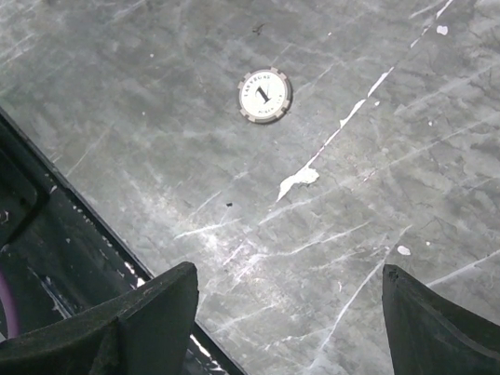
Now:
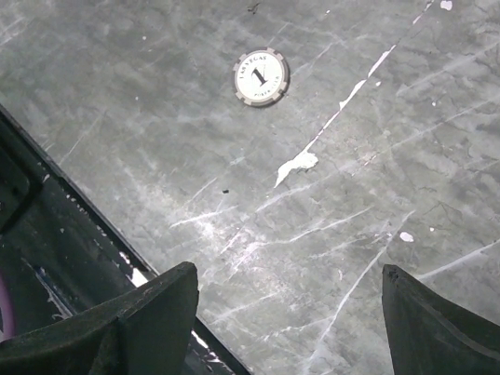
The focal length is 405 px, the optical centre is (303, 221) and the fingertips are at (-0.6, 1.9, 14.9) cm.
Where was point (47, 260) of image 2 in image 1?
[53, 269]
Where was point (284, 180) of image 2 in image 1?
[286, 195]
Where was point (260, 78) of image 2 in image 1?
[264, 96]
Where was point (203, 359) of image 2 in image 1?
[205, 368]
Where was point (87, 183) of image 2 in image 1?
[94, 195]
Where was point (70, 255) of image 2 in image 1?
[75, 264]
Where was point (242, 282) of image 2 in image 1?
[244, 292]
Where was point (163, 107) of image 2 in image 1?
[169, 122]
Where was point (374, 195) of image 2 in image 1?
[373, 210]
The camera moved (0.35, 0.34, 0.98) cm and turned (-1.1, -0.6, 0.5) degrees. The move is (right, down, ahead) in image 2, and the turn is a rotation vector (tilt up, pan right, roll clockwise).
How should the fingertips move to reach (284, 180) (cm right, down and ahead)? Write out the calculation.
Same point in image 1: (286, 195)
Lens distortion: small
Without the rotation = (286, 195) rotated by (1.1, 0.6, -0.5) degrees = (290, 187)
Parallax in y = 187 - 180 = 7 px, too small to triangulate
Depth: about 26.5 cm
Right of the camera = (x - centre x) * depth / focal length = (284 - 303) * 26.5 / 405 = -1.2 cm
Down from the camera = (y - centre y) * depth / focal length = (180 - 221) * 26.5 / 405 = -2.7 cm
Offset = (right, down, depth) - fingertips = (-1.2, -2.7, 26.5) - (-0.6, 1.9, 14.9) = (-0.6, -4.6, 11.6) cm
Between the fingers? no
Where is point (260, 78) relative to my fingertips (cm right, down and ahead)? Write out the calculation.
Same point in image 1: (264, 96)
Lens distortion: small
Without the rotation = (264, 96) rotated by (1.1, 0.6, -0.5) degrees = (267, 88)
Parallax in y = 88 - 78 = 10 px
Pixels from centre = 88 - 221 = -133 px
Depth = (focal length * move down - pixels from centre * move ahead) / parallax = (405 * 0.34 - (-133) * 0.98) / 10 = (137.7 - (-130.34)) / 10 = 268.04 / 10 = 26.8 cm
Right of the camera = (x - centre x) * depth / focal length = (260 - 303) * 26.8 / 405 = -2.8 cm
Down from the camera = (y - centre y) * depth / focal length = (78 - 221) * 26.8 / 405 = -9.5 cm
Offset = (right, down, depth) - fingertips = (-2.8, -9.5, 26.8) - (-0.6, 1.9, 14.9) = (-2.2, -11.4, 11.9) cm
Between the fingers? no
